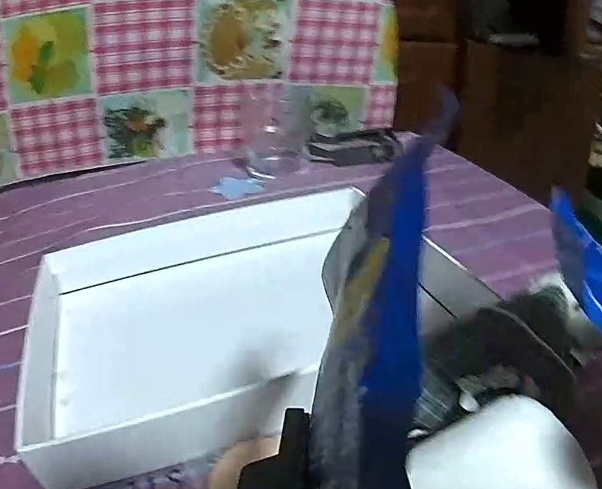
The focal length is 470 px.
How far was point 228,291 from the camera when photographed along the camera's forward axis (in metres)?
0.338

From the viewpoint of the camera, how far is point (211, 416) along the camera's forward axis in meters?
0.199

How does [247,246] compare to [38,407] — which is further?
[247,246]

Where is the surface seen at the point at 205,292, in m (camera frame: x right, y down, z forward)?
(-0.070, 0.034, 0.337)

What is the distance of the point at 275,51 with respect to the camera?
57.1 cm

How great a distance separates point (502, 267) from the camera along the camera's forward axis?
36.1 cm

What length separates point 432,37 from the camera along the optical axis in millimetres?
658

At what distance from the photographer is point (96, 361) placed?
0.275 m

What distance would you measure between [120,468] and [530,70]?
826mm

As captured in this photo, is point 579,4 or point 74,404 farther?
point 579,4

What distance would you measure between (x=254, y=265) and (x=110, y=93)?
1.128 ft

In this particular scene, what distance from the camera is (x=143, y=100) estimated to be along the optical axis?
1.845 ft

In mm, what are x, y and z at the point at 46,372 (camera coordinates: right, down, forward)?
(-158, 74, 249)

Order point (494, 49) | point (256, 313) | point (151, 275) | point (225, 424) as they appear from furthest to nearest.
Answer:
1. point (494, 49)
2. point (151, 275)
3. point (256, 313)
4. point (225, 424)

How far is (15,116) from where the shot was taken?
1.684ft

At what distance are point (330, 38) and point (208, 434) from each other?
0.529 m

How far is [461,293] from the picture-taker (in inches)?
11.07

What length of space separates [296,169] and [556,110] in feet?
1.876

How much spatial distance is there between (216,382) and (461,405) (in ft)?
0.461

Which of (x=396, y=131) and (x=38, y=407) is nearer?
(x=38, y=407)

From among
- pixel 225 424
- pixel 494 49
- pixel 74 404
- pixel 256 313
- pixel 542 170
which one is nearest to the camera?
pixel 225 424

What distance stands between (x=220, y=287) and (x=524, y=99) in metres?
0.673

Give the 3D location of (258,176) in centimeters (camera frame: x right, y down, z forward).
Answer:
(-5.0, -8.0, 54.1)
